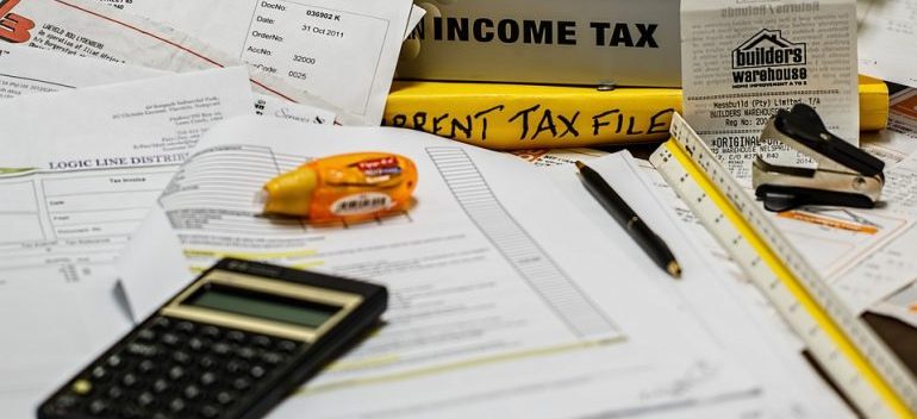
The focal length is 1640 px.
What's your best estimate of how long the correction tape dispenser is? 7.6cm
In this picture, how far from the camera is the calculator display screen? 70.4cm
What is the longest measurement of the calculator display screen? 6.2cm
